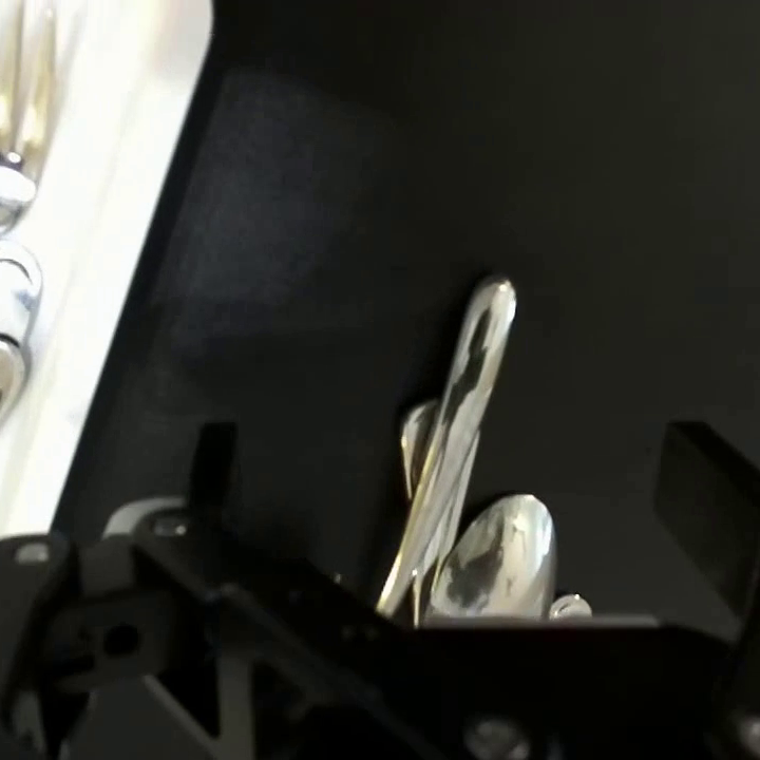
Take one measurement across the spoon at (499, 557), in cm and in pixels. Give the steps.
Real size ~ 3.3 cm
Edges: (444, 559), (555, 556)
Size in the image = sqrt((555 - 444)**2 + (559 - 556)**2) = 111 px
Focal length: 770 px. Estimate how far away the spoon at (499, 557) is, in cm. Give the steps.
Depth = focal length * real size / size in the image = 770 * 3.3 / 111 = 22.9 cm
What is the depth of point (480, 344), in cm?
21.3
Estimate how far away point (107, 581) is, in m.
0.113
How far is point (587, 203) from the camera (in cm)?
20.5
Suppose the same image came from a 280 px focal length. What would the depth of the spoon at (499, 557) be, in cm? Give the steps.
Depth = focal length * real size / size in the image = 280 * 3.3 / 111 = 8.3 cm
